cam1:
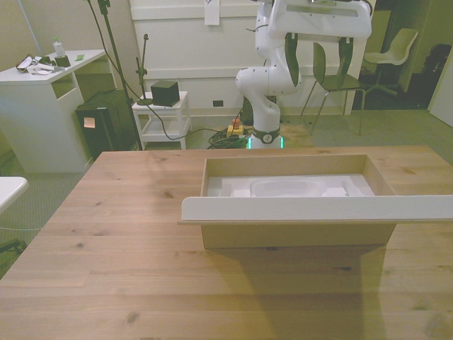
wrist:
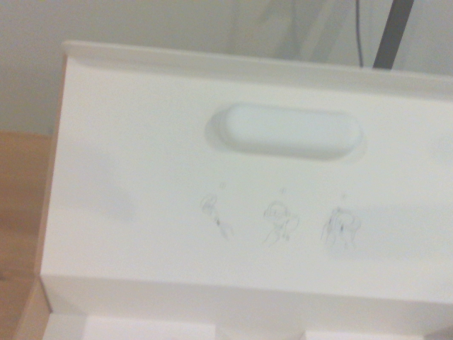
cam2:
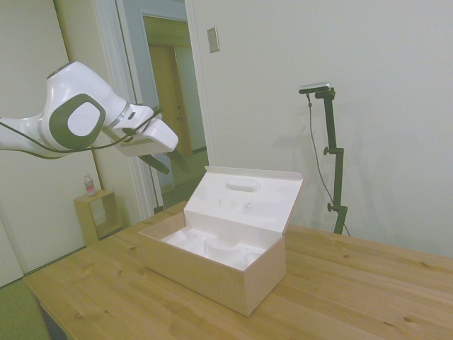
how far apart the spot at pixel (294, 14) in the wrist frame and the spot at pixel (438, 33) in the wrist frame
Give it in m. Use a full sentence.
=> As the crow flies, the spot at pixel (294, 14) in the wrist frame to the spot at pixel (438, 33) in the wrist frame is 0.278m.
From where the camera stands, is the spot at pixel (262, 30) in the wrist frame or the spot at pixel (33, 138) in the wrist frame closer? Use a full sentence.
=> Of the spot at pixel (262, 30) in the wrist frame and the spot at pixel (33, 138) in the wrist frame, the one in front from the camera's view is the spot at pixel (33, 138) in the wrist frame.
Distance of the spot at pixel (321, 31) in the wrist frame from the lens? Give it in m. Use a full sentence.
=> The z-distance from the camera to the spot at pixel (321, 31) in the wrist frame is 0.825m.
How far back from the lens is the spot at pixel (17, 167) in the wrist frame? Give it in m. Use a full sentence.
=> The camera depth at the spot at pixel (17, 167) in the wrist frame is 0.564m.
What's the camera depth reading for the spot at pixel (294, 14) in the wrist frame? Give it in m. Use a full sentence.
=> Looking through the camera, the spot at pixel (294, 14) in the wrist frame is about 0.805m away.
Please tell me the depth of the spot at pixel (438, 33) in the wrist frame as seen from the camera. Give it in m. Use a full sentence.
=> From where the picture was taken, the spot at pixel (438, 33) in the wrist frame is about 0.822m away.
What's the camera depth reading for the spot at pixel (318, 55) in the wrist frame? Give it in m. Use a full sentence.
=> The camera depth at the spot at pixel (318, 55) in the wrist frame is 0.857m.
